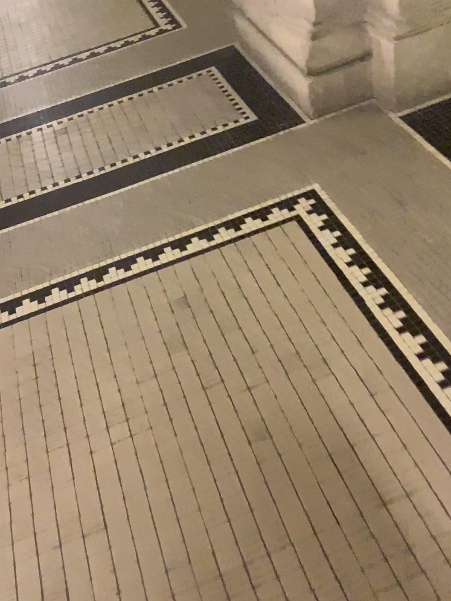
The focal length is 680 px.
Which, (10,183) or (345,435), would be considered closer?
(345,435)

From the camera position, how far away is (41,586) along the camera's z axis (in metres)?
1.25

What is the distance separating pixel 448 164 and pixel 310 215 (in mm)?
418

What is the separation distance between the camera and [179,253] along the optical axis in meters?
1.82

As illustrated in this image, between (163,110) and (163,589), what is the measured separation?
5.58 ft

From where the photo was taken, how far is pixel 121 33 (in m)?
3.03

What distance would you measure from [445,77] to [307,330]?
41.8 inches

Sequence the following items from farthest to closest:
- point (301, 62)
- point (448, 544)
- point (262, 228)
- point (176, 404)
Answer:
1. point (301, 62)
2. point (262, 228)
3. point (176, 404)
4. point (448, 544)

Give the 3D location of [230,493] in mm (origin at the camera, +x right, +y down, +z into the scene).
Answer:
(9, 360, 1301)

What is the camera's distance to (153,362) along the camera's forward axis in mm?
1567

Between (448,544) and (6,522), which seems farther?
(6,522)

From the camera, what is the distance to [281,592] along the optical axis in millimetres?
1160

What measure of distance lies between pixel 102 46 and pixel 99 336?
181 cm

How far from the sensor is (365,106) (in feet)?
7.07

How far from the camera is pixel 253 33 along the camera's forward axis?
2.37m

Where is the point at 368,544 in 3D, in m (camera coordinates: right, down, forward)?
(0.24, 0.41, 1.19)

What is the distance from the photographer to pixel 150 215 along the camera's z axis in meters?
1.97

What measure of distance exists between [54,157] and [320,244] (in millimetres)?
1083

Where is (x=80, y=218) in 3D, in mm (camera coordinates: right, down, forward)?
(-439, -247, 2031)

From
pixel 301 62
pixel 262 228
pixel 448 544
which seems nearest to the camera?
pixel 448 544

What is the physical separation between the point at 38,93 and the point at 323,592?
7.40ft

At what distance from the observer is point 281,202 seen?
1.89 m
